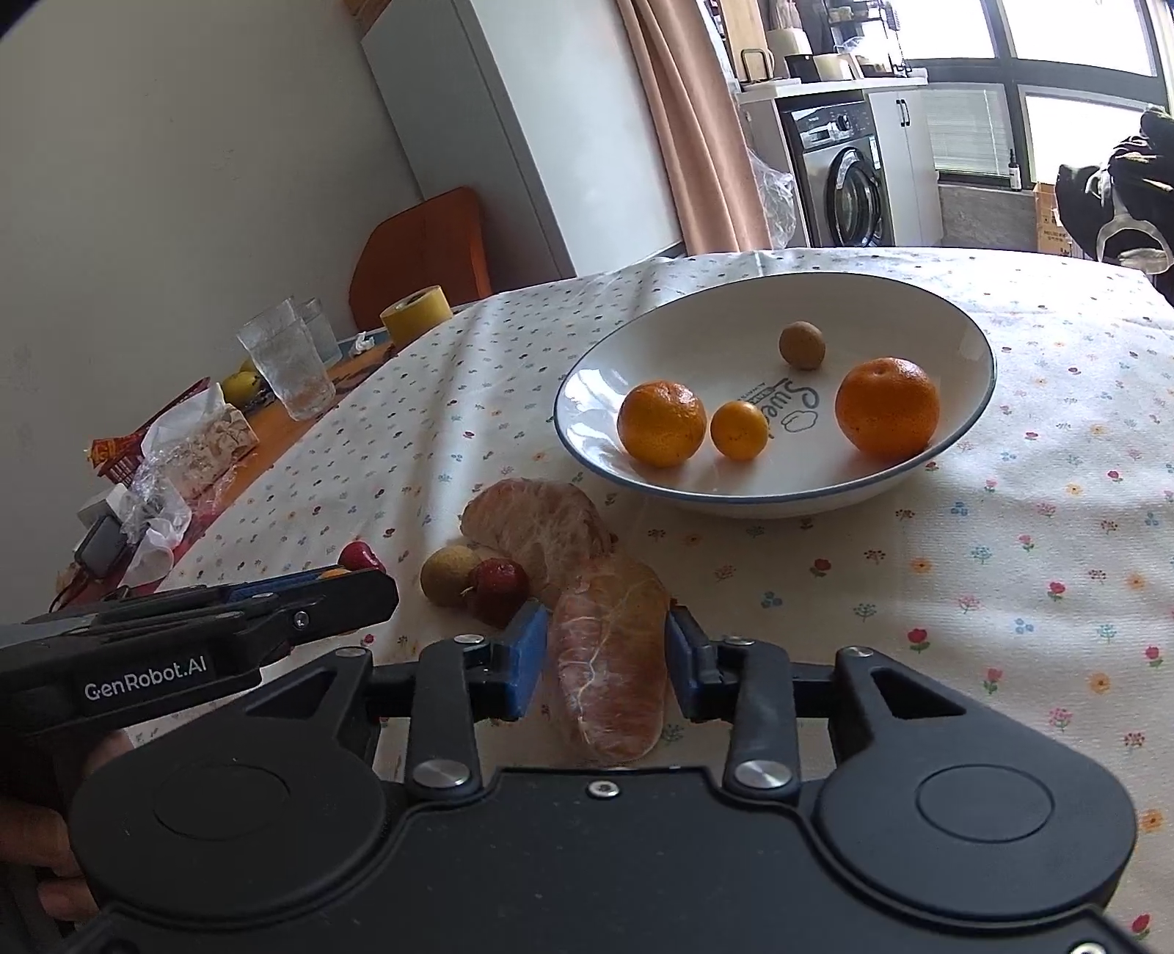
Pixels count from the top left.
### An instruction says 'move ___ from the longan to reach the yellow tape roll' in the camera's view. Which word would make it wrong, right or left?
Right.

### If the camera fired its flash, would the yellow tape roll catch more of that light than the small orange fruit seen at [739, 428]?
No.

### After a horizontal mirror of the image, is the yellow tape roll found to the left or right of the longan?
Right.

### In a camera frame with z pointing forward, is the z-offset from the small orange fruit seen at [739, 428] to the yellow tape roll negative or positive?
Positive.

